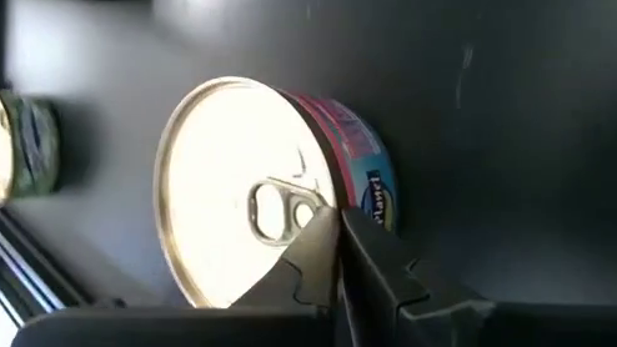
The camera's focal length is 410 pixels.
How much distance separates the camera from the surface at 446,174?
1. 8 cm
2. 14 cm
2
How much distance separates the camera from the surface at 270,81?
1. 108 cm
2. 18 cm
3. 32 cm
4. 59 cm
2
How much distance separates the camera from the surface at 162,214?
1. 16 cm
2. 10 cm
1
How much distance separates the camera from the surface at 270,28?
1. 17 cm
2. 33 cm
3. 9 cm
1
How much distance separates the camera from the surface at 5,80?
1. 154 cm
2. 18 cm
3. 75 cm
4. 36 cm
4
